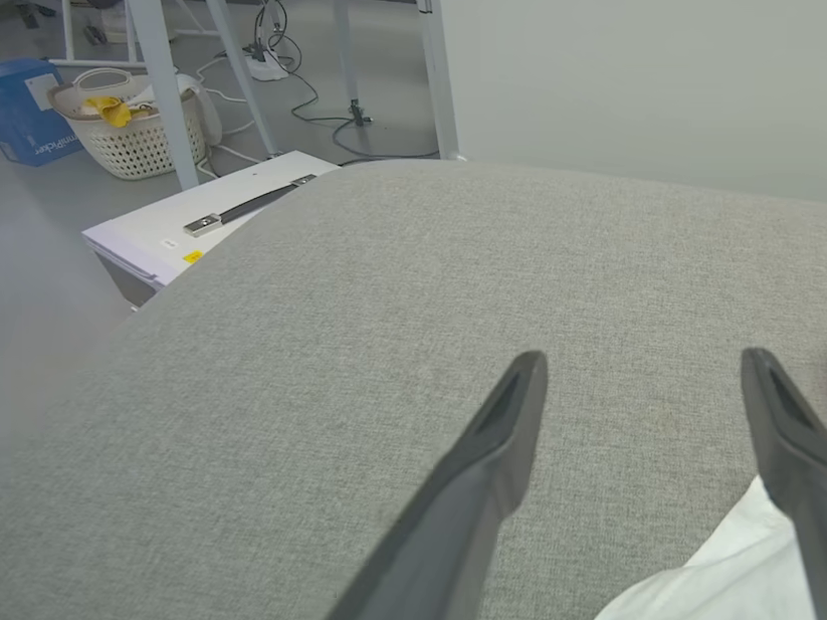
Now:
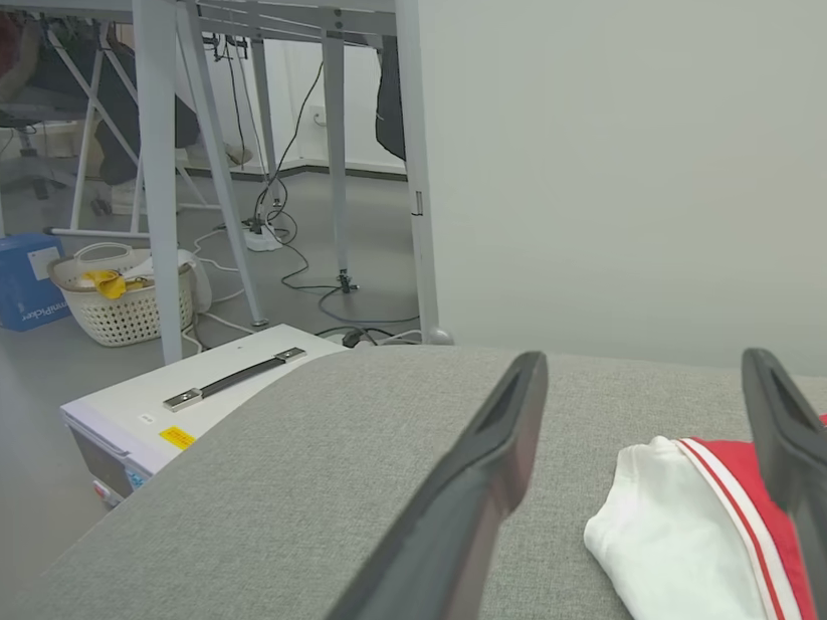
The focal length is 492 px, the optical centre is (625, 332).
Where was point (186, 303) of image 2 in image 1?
[196, 134]
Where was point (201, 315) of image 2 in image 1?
[214, 147]
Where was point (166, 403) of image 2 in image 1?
[186, 228]
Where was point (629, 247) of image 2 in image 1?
[673, 55]
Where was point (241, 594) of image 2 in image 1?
[267, 388]
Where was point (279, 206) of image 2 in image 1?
[280, 31]
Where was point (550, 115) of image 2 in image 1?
out of view
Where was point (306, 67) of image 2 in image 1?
out of view
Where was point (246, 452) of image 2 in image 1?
[262, 257]
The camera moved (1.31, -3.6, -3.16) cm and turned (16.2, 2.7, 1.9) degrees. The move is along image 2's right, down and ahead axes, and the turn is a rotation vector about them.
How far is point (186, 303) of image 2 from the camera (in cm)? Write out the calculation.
In image 1: (196, 134)
Lens distortion: too large to triangulate
Estimated depth ≈ 105.4 cm
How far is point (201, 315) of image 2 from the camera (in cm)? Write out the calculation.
In image 1: (214, 147)
Lens distortion: too large to triangulate
Estimated depth ≈ 113.2 cm
